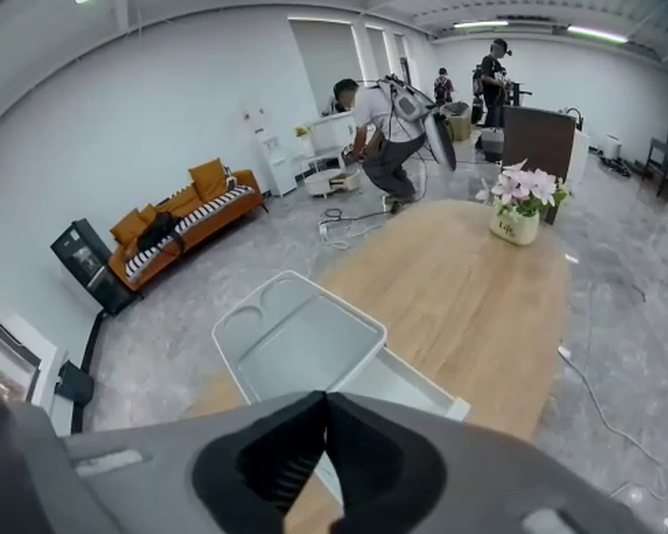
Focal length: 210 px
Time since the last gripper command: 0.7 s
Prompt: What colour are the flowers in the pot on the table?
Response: The flowers are pale pink.

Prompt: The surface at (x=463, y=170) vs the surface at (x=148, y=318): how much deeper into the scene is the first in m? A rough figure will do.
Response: 0.8 m

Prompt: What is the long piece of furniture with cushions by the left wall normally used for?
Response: It is normally used for sitting or lounging on.

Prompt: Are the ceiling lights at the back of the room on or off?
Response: They are on.

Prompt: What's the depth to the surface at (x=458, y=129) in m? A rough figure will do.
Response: 3.5 m

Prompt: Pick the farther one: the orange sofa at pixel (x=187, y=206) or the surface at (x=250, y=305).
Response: the orange sofa at pixel (x=187, y=206)

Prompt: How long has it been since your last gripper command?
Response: 0.7 s

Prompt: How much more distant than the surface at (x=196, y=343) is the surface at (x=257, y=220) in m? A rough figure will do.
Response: 1.3 m

